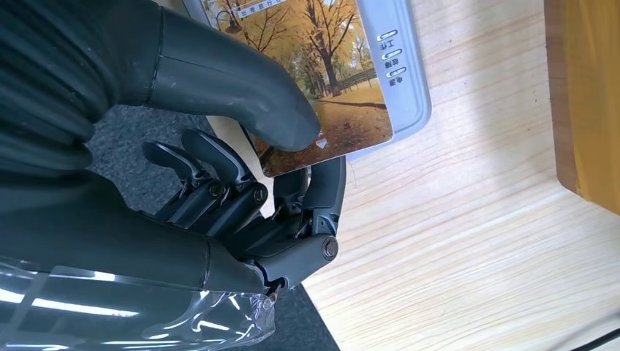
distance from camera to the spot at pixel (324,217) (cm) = 14.9
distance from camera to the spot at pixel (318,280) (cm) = 27.5
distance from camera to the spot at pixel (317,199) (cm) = 15.1
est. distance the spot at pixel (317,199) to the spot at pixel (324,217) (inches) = 0.3
